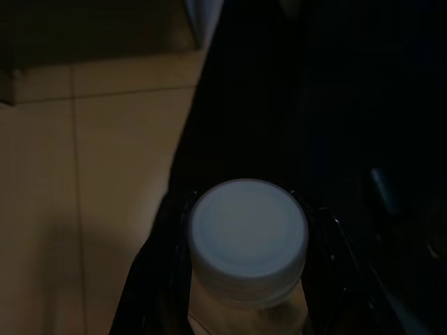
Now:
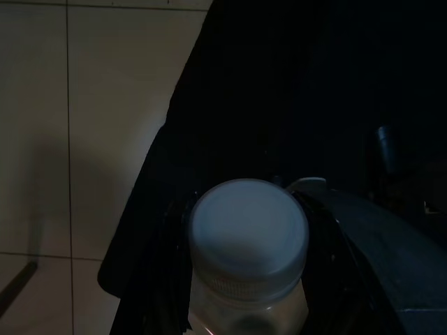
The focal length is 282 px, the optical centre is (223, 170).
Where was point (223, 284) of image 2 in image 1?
on the gripper
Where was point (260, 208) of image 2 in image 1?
moved
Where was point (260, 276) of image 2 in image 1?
moved
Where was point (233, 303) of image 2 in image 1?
on the gripper
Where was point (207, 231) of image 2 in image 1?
on the gripper
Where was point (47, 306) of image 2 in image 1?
out of view
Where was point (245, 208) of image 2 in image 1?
moved
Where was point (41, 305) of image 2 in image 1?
out of view
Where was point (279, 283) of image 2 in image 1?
on the gripper
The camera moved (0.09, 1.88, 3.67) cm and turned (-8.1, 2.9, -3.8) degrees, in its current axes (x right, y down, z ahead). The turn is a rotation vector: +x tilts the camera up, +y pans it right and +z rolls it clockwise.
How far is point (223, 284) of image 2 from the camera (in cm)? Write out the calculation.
Same point in image 1: it moves with the camera, so can't triangulate
Estimated depth ≈ 7.6 cm
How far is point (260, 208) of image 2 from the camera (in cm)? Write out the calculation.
Same point in image 1: it moved, so can't triangulate
Estimated depth ≈ 8.3 cm
